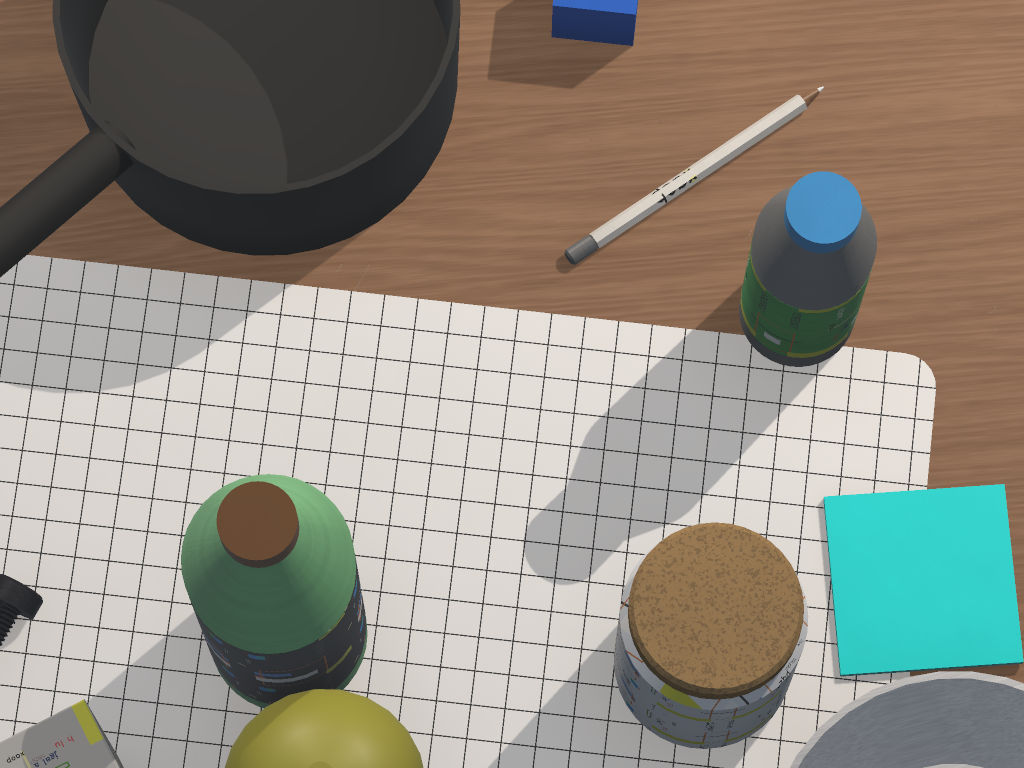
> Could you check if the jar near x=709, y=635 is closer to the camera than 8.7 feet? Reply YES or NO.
YES
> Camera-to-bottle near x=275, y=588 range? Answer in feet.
4.8 feet from the camera.
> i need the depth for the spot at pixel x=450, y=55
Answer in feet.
Maybe 5.2 feet.
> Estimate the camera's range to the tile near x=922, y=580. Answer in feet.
It's roughly 5.4 feet from the lens.
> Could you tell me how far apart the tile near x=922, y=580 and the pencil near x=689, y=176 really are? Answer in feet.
approx 0.7 feet
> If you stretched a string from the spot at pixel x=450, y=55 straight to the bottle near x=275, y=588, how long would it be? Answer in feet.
The distance is about 0.9 feet.
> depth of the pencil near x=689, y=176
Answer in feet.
That's 5.5 feet.
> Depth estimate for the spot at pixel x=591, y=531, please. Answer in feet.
Estimated at 5.4 feet.
